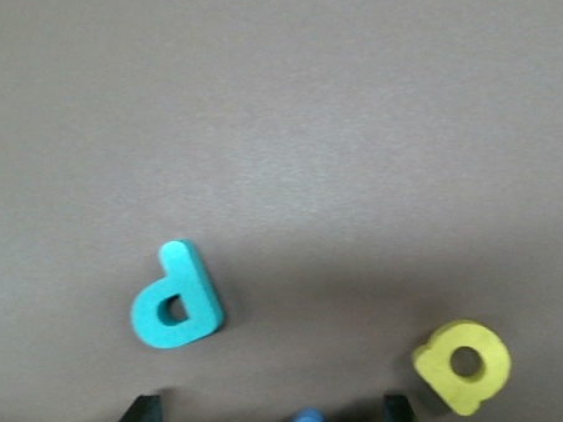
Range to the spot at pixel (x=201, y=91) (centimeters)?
approx. 16.0 cm
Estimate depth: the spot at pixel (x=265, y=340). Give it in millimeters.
approx. 156 mm
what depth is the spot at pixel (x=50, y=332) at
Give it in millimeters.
approx. 163 mm
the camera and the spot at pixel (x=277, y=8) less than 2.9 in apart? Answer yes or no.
no
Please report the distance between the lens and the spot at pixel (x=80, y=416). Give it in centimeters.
approx. 16.1 cm
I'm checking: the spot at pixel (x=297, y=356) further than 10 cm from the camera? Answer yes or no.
yes
